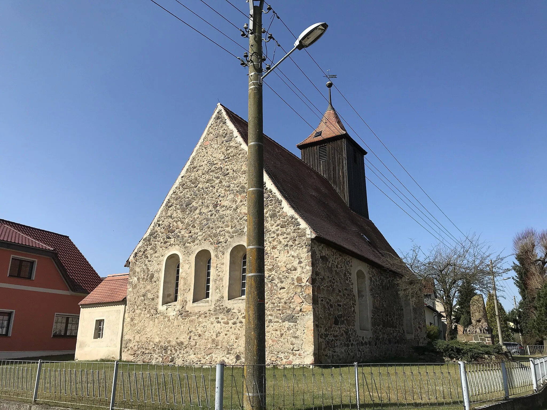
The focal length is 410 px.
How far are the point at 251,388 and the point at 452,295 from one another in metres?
13.3

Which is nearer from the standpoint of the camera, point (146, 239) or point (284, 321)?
point (284, 321)

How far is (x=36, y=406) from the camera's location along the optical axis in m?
7.59

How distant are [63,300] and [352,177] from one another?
1683cm

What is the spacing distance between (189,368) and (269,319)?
2.61 meters

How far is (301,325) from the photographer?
11242mm

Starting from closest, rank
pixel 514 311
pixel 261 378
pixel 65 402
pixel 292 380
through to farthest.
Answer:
pixel 261 378 < pixel 65 402 < pixel 292 380 < pixel 514 311

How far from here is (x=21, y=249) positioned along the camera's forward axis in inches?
816

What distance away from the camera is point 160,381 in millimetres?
8688

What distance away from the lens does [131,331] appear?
14.8 metres

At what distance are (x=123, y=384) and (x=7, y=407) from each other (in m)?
2.83

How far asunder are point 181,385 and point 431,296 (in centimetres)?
1778

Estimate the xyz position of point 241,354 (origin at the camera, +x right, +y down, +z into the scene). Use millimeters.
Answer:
(-946, 4362, 12062)

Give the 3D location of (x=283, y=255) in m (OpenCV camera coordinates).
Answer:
(0.30, 1.48, 12.20)

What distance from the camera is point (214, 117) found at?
609 inches

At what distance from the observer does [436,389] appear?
8156 millimetres

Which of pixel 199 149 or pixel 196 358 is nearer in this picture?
pixel 196 358

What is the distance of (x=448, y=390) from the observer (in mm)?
8055

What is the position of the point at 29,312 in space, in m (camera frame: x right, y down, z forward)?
(-12.06, 5.31, 20.44)

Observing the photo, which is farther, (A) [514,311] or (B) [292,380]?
(A) [514,311]

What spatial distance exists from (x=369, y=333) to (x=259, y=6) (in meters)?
11.6

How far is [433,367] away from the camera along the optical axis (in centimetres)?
979

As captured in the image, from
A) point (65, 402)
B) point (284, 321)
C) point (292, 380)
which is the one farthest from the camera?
point (284, 321)
